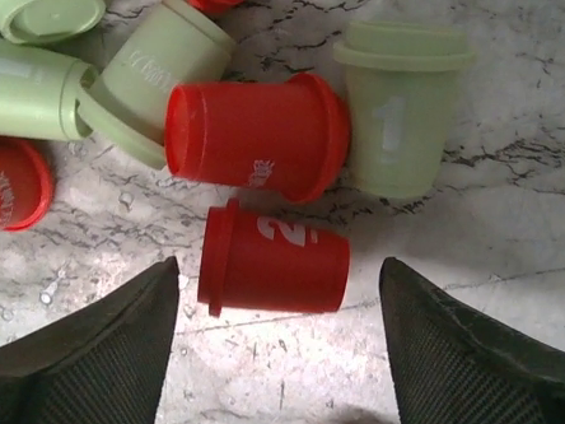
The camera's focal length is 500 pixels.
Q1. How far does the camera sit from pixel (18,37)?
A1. Approximately 14 centimeters.

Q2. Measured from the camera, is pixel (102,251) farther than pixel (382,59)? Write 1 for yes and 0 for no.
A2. 1

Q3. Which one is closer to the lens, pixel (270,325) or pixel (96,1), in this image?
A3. Pixel (96,1).

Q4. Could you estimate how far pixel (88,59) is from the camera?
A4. Approximately 17 centimeters.

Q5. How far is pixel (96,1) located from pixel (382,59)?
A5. Approximately 9 centimeters.

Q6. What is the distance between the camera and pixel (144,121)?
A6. Approximately 13 centimeters.

